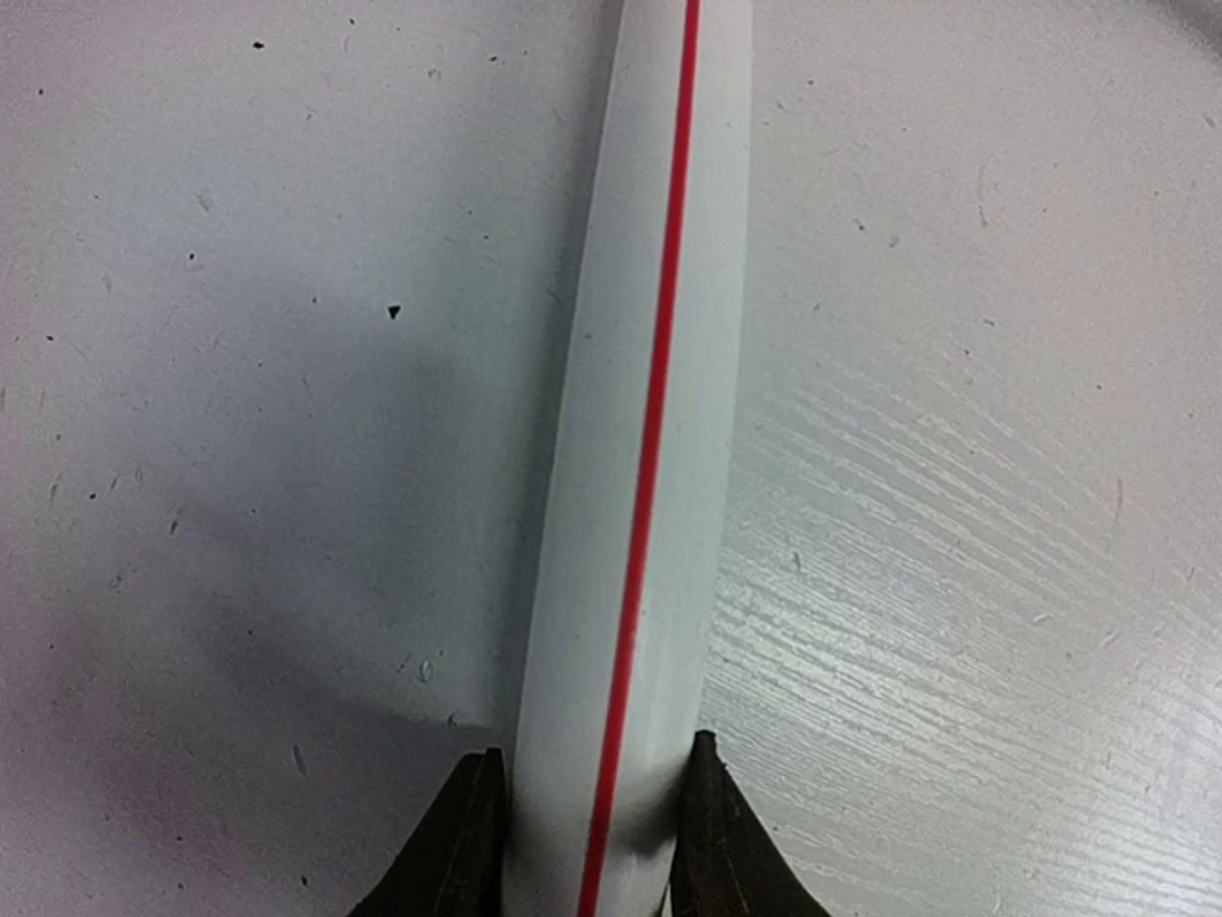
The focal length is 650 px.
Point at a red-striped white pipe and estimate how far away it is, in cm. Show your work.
Location: (646, 415)
Edge pixels: (557, 448), (725, 471)
Size in the image = √((725 − 557)² + (471 − 448)²) = 170 px
True size ≈ 2.7 cm
Depth = focal length × true size ÷ size in the image = 650 × 2.7 ÷ 170 = 10.3 cm
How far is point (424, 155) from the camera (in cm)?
11.5
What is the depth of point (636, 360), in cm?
10.4
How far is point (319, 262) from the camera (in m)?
0.111
